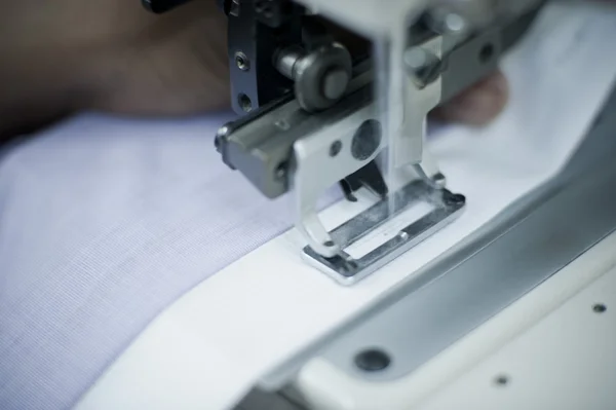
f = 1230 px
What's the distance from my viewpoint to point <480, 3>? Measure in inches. Point <480, 3> sits about 9.2 in away.
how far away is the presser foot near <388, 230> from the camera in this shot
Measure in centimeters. Close to 28.0 cm.
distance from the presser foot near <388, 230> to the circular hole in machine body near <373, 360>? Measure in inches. Straight line: 1.6 in.
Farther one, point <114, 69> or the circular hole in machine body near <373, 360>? My answer is point <114, 69>.
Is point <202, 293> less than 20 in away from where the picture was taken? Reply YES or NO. YES
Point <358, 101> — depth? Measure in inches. The depth is 10.4 in.
